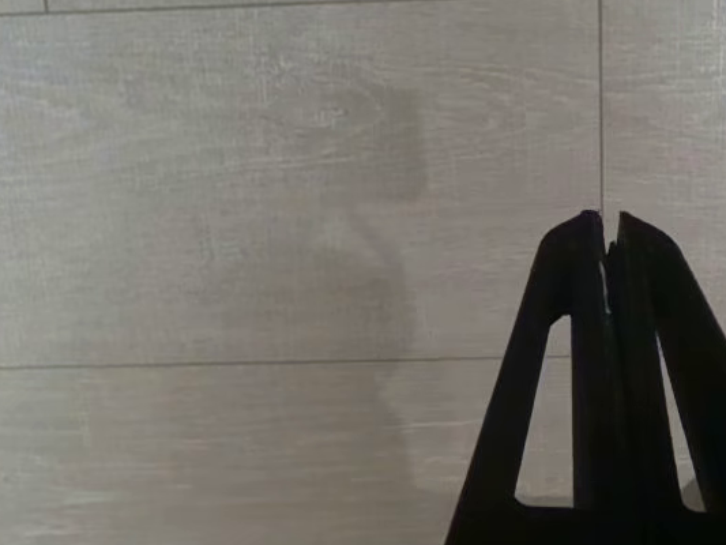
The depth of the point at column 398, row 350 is 508 mm.
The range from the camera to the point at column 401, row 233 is 489 mm.
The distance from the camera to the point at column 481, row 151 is 468 mm.
